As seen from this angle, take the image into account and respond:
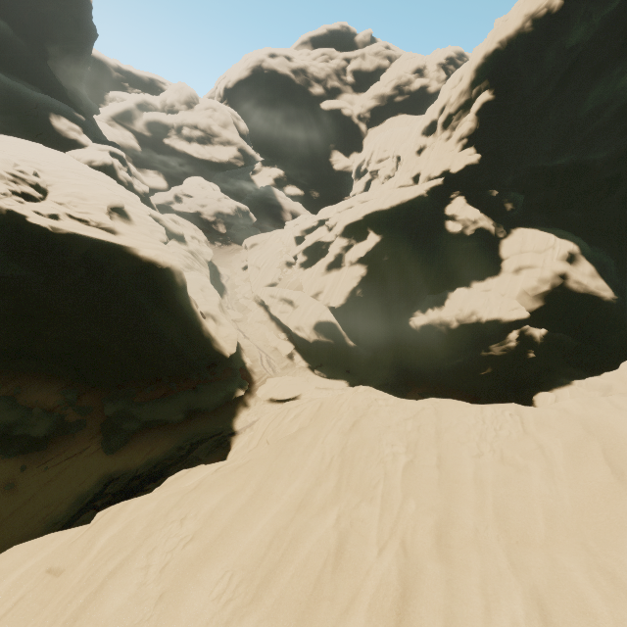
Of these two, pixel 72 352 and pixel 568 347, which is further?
pixel 568 347

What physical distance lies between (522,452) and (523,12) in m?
40.9

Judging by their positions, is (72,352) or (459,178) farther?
(459,178)

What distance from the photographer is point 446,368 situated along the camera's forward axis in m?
30.0

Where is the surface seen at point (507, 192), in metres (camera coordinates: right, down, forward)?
(20.33, -12.65, 32.78)

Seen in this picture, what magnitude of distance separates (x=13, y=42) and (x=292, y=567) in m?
67.1

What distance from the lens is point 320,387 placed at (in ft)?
97.8

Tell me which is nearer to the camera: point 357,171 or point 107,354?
point 107,354

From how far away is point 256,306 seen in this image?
3962 cm

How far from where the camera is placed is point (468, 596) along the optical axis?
19.1ft

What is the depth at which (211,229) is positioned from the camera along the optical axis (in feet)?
182

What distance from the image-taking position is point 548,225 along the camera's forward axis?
32219mm

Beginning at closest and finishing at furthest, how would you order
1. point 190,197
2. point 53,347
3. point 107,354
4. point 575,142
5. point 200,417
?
point 53,347
point 107,354
point 200,417
point 575,142
point 190,197

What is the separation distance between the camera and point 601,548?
6.66 m

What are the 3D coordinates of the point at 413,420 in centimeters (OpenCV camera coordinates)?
(377, 403, 1177)

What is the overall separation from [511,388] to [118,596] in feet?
102

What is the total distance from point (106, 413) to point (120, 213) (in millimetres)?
14803

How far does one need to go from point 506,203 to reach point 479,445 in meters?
30.4

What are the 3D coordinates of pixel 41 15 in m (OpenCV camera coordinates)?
(-38.97, -42.76, 44.94)

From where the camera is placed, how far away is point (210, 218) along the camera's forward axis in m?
55.2

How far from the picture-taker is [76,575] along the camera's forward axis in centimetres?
759

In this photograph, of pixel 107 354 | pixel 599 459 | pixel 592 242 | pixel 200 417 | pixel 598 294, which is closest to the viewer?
pixel 599 459

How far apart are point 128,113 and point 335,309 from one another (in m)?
81.4
